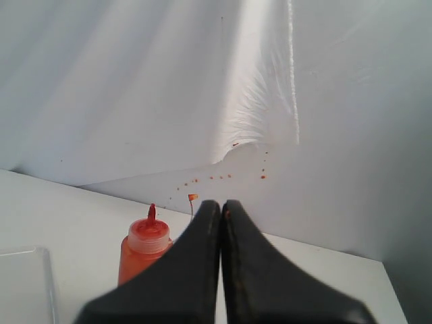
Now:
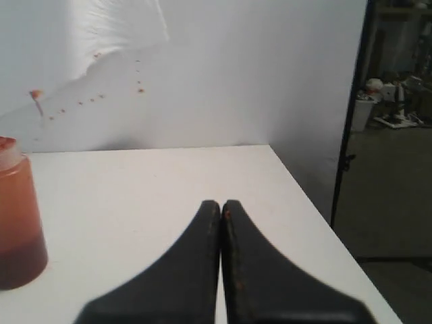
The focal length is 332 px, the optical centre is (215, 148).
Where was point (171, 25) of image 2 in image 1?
[305, 129]
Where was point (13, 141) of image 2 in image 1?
[166, 227]
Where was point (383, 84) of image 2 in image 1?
out of view
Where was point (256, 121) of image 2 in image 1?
[372, 231]
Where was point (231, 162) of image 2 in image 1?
[338, 269]
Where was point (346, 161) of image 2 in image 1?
out of view
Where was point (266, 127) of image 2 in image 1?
[383, 241]
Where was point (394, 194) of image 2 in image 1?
out of view
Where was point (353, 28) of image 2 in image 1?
out of view
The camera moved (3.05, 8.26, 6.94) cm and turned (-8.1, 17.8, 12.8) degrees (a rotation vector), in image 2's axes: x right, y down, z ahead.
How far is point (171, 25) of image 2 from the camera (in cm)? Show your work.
In image 1: (305, 129)
Lens distortion: small
Without the rotation = (305, 129) rotated by (8.1, -17.8, -12.8) degrees = (190, 75)
Shift in y = 75 - 25 = 50 px
Pixels from centre = 75 - 148 = -73 px
Depth = (focal length · move down - pixels from centre · move ahead) / shift = (332 · 8.26 - (-73) · 6.94) / 50 = (2742.32 - (-506.62)) / 50 = 3248.94 / 50 = 65.0 cm
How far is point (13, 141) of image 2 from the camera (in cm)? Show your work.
In image 1: (166, 227)
Lens distortion: small
Without the rotation = (166, 227) rotated by (8.1, -17.8, -12.8) degrees = (71, 205)
Shift in y = 205 - 141 = 64 px
Pixels from centre = 205 - 148 = 57 px
Depth = (focal length · move down - pixels from centre · move ahead) / shift = (332 · 8.26 - 57 · 6.94) / 64 = (2742.32 - 395.58) / 64 = 2346.74 / 64 = 36.7 cm
